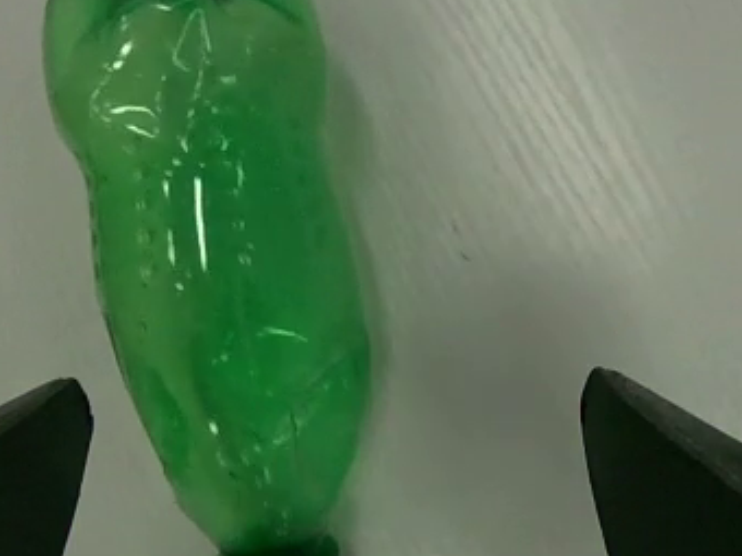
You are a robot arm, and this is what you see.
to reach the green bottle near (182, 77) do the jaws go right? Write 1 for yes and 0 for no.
0

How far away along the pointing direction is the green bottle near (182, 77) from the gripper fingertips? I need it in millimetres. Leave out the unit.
68

